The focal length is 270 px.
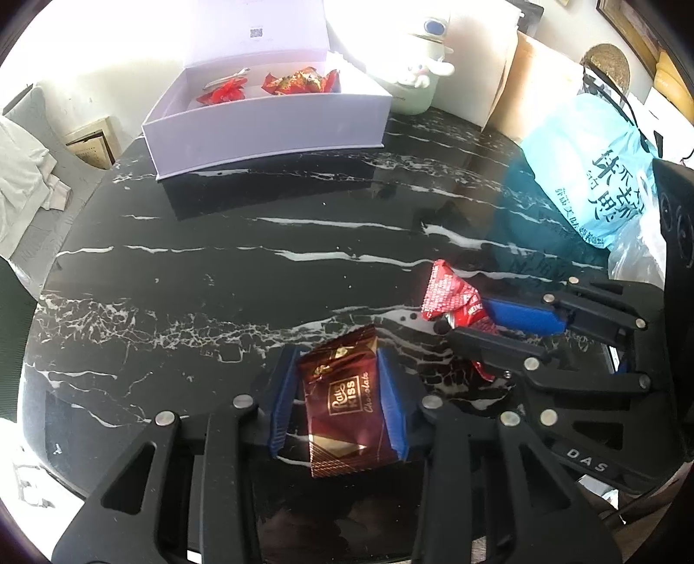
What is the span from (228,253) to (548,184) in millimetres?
373

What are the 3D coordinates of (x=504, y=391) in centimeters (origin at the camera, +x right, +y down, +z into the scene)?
(10.4, 7.1, 13.2)

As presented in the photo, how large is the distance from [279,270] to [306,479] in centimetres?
11.9

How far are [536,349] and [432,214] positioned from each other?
13.9 centimetres

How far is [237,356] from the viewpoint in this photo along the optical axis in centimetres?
13.0

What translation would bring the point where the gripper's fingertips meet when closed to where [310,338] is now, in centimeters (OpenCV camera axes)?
(-1.5, -0.3, 1.0)

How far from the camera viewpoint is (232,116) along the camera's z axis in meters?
0.174

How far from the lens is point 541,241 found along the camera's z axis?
21.1cm

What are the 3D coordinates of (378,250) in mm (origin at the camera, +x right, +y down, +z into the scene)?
(26, -19, 176)

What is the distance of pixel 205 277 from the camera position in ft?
0.495

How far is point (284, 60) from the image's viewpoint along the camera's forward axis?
0.974ft

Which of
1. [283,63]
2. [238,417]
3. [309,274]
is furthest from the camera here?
[283,63]

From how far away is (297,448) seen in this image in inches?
4.30

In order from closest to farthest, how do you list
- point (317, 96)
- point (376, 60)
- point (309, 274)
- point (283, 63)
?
point (309, 274)
point (317, 96)
point (376, 60)
point (283, 63)

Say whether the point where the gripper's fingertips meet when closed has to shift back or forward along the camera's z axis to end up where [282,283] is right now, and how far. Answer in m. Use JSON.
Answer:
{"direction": "forward", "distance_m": 0.025}

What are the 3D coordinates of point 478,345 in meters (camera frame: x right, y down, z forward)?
(0.069, 0.033, 0.115)

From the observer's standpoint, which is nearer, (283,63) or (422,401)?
(422,401)

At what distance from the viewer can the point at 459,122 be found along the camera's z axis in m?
0.328

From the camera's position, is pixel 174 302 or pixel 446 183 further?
pixel 446 183

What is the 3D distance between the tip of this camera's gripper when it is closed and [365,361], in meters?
0.019

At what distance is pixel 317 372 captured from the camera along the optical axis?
0.116 meters

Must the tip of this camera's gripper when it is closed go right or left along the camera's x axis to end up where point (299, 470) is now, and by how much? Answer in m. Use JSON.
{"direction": "left", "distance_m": 0.018}

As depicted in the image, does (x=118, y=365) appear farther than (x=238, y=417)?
Yes

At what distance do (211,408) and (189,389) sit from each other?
1.6 centimetres

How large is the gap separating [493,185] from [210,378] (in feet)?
1.017

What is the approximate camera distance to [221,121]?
175 mm

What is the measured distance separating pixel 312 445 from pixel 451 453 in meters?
0.065
